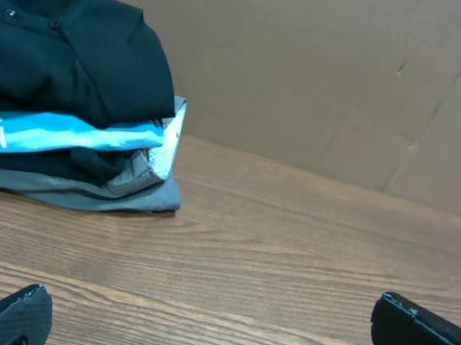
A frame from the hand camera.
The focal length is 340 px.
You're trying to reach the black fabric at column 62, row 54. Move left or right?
Left

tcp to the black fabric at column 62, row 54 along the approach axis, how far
Approx. 0.259 meters

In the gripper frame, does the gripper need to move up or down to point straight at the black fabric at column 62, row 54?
Up

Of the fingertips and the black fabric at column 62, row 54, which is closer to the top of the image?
The black fabric at column 62, row 54

